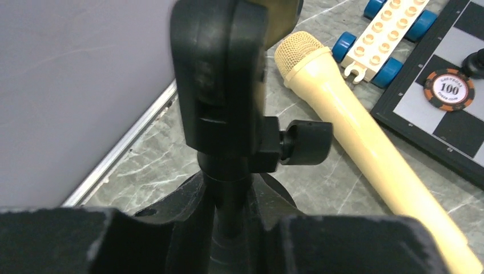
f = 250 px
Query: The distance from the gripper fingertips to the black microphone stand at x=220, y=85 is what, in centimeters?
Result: roughly 8.7 cm
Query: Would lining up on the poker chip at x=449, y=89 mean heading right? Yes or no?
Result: yes
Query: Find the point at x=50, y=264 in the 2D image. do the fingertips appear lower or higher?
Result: higher
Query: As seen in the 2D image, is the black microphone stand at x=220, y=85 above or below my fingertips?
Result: above
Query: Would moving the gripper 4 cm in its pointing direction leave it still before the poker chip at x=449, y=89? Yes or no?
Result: yes
